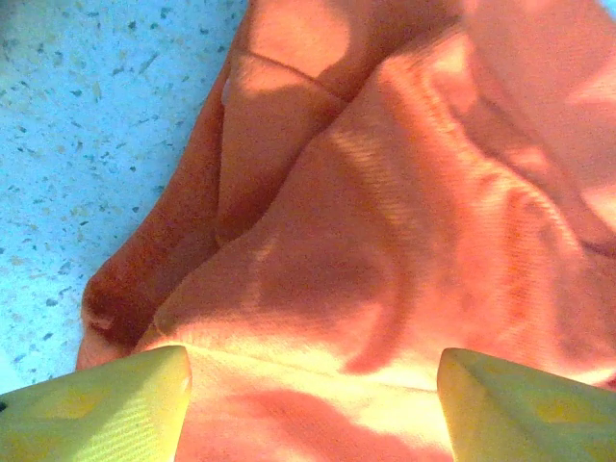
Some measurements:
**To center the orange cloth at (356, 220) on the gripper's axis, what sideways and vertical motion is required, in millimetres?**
13 mm to the right, 21 mm up.

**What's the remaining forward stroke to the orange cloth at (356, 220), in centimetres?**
4.1 cm.

